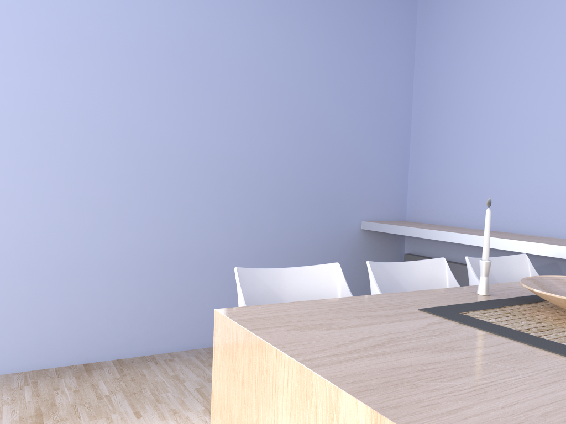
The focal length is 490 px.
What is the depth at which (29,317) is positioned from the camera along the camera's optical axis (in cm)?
269

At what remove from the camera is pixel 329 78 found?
3.56m

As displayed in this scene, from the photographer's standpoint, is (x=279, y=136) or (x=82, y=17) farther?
(x=279, y=136)

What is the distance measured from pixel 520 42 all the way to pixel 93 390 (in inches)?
128

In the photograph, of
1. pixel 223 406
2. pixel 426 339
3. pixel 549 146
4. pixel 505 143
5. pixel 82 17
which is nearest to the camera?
pixel 426 339

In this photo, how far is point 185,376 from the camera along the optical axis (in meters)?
2.72

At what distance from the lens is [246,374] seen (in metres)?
1.20

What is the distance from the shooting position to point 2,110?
8.44ft

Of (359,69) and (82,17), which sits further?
(359,69)

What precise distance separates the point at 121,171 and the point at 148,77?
1.93 ft

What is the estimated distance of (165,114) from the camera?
9.83ft

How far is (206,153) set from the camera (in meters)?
3.14

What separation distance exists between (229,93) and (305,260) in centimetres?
129

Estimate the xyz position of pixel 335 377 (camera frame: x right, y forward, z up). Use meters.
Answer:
(0.10, 0.92, -0.31)

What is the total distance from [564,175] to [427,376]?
2.44m

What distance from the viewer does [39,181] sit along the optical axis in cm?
268

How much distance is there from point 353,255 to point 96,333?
191 cm

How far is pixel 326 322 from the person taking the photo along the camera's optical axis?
130 cm

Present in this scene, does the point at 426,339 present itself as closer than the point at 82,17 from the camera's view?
Yes

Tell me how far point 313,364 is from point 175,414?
1538mm

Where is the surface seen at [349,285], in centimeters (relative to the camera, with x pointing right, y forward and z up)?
(51, 377, -56)

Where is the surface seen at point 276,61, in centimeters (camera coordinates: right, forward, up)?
(-5, 334, 103)

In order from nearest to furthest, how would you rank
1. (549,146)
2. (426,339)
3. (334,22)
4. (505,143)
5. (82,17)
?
1. (426,339)
2. (82,17)
3. (549,146)
4. (505,143)
5. (334,22)
